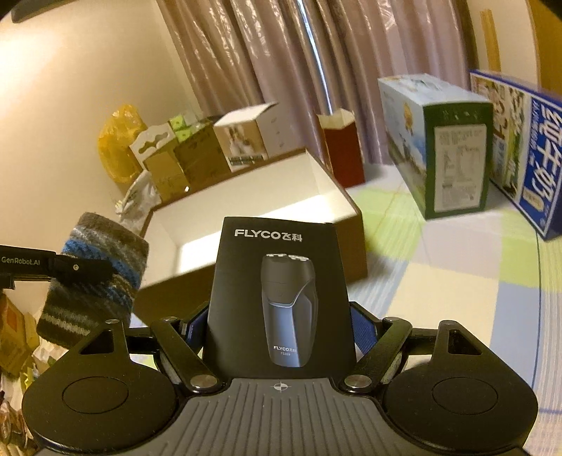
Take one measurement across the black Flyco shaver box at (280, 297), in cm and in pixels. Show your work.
True size ≈ 6.6 cm
Opposite edges: (211, 297), (347, 298)
Size in pixels = √((347 - 211)² + (298 - 297)²) = 136 px
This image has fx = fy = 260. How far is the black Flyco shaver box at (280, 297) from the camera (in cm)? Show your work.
Distance = focal length × true size / size in pixels = 260 × 6.6 / 136 = 12.6 cm
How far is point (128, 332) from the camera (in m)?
0.08
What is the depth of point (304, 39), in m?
1.06
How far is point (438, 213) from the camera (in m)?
0.39
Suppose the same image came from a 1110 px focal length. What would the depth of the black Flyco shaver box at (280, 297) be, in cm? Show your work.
Distance = focal length × true size / size in pixels = 1110 × 6.6 / 136 = 53.9 cm
